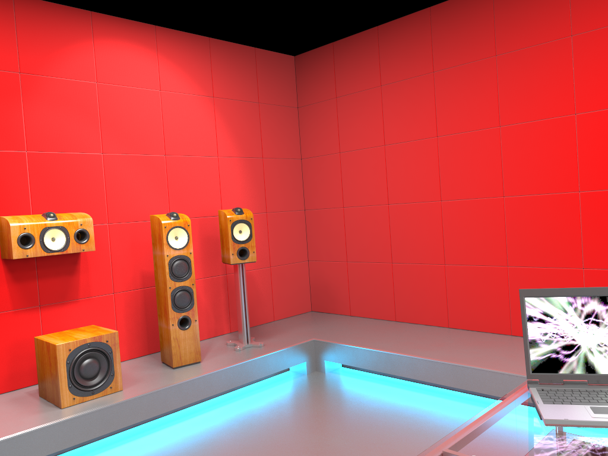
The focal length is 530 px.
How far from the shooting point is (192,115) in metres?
4.27

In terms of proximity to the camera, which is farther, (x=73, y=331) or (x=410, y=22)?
(x=410, y=22)

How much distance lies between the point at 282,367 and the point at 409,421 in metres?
1.12

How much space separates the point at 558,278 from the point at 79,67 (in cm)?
356

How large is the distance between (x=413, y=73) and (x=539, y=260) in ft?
5.71

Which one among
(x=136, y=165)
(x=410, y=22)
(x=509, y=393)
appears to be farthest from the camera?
(x=410, y=22)

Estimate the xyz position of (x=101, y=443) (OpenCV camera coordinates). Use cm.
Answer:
(-116, 124, 301)

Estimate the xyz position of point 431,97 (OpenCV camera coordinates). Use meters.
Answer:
(0.99, -1.02, 4.10)

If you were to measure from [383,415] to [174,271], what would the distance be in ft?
5.32

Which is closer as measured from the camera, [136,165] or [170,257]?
[170,257]

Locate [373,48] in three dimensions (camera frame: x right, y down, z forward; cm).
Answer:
(59, -152, 446)

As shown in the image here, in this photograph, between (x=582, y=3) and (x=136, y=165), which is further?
(x=136, y=165)

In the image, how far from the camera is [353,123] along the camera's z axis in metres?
4.66

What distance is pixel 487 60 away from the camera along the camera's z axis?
377cm

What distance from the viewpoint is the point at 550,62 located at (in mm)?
3469

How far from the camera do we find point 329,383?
3786 mm

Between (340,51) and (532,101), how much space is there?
1.82 metres

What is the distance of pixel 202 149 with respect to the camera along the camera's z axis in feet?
14.2

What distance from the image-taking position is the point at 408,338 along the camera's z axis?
12.9ft

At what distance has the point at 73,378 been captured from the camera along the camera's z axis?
9.71 feet

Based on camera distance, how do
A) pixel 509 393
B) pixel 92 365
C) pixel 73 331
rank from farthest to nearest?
pixel 73 331 > pixel 92 365 > pixel 509 393

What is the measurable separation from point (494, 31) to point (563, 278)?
69.9 inches

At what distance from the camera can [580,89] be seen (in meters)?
3.35
